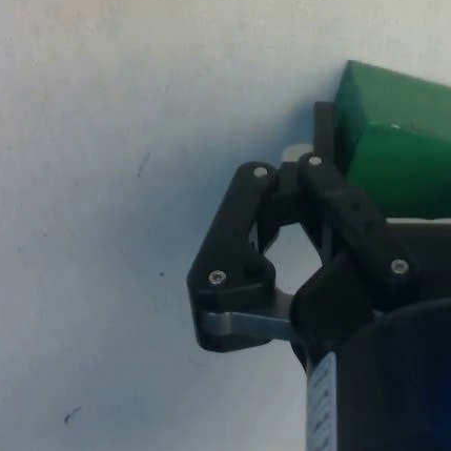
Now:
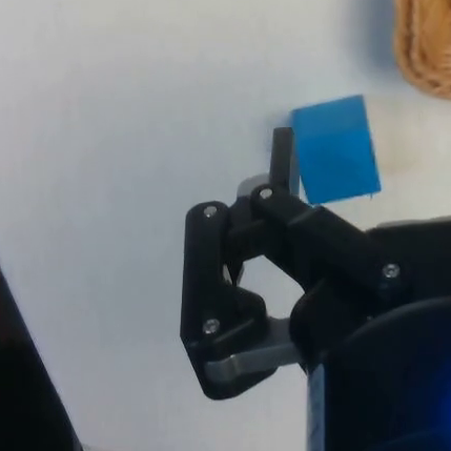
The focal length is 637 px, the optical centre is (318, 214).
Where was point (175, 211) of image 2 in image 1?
out of view
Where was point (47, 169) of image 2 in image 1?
out of view
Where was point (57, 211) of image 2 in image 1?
out of view
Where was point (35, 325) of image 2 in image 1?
out of view
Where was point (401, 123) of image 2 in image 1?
out of view
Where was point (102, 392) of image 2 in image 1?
out of view
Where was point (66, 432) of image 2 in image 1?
out of view
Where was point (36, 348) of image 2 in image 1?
out of view
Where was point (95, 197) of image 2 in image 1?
out of view
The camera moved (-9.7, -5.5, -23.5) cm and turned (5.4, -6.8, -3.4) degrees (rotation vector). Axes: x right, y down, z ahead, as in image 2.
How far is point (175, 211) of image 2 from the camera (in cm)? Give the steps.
Match in image 1: out of view, so can't triangulate
Depth ≈ 47.2 cm
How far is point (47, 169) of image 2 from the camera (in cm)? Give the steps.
Match in image 1: out of view, so can't triangulate
Depth ≈ 45.2 cm
